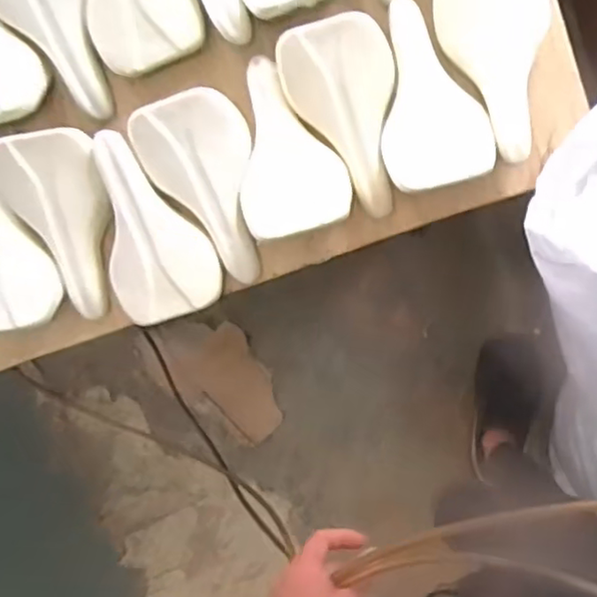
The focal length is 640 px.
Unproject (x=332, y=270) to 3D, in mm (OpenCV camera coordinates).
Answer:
(75, -49, 1224)

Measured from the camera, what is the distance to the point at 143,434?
4.665 feet

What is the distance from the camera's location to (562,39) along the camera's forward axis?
0.73 m

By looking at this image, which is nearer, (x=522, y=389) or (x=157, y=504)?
(x=522, y=389)

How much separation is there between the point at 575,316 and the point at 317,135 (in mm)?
366

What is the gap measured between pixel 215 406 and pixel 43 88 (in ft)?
2.30

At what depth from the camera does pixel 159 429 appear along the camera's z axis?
4.659 feet

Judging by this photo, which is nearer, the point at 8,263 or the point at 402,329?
the point at 8,263

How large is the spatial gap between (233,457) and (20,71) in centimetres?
79.6

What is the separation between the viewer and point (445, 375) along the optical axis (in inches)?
48.47

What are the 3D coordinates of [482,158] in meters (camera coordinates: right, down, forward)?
(0.216, -0.160, 0.715)

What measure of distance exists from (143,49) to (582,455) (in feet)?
2.70

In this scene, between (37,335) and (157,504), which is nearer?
(37,335)

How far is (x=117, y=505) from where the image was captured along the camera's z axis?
4.827 ft

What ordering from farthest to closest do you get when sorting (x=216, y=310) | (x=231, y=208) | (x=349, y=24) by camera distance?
(x=216, y=310) → (x=231, y=208) → (x=349, y=24)

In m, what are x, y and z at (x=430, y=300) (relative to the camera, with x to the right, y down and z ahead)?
(0.264, 0.007, 1.219)

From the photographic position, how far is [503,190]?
2.463 feet

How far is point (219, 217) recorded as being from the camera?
80.8 centimetres

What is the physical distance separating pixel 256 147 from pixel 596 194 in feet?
1.31

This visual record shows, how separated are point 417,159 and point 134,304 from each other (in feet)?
1.25

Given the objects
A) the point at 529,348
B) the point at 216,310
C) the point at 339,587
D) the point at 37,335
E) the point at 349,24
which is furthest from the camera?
the point at 216,310

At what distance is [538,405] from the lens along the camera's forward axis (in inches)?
46.86

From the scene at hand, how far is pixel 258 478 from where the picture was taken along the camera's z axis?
53.43 inches
